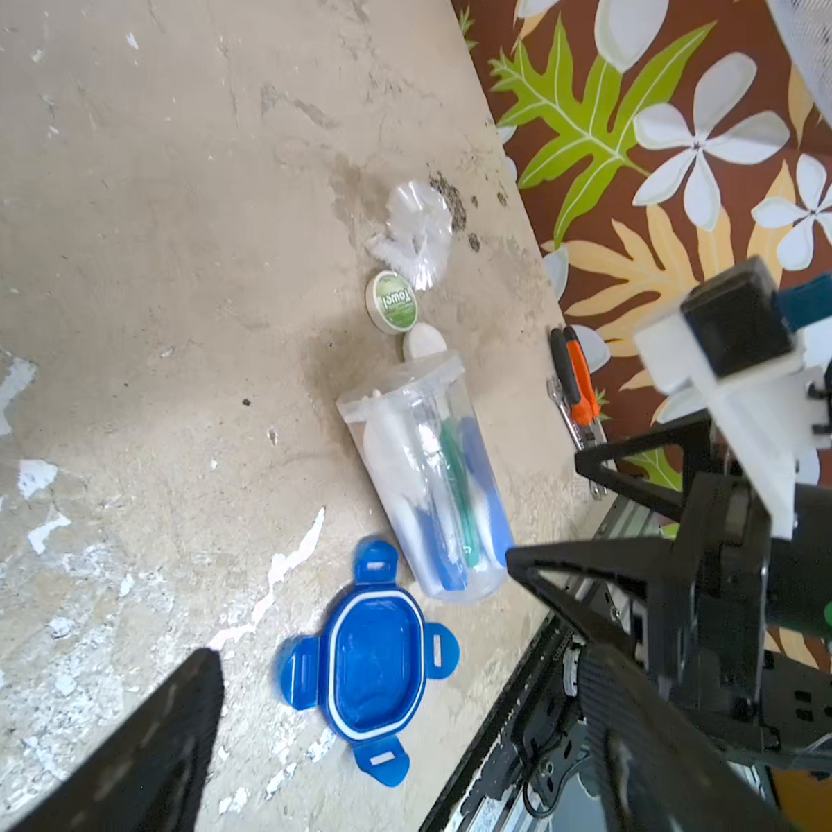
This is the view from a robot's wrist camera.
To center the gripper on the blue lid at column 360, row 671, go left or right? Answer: left
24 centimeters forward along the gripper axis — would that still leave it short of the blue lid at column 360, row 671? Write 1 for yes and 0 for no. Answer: 0
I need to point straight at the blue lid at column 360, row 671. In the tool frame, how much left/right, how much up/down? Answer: left: 3.0 centimeters / down: 17.3 centimeters
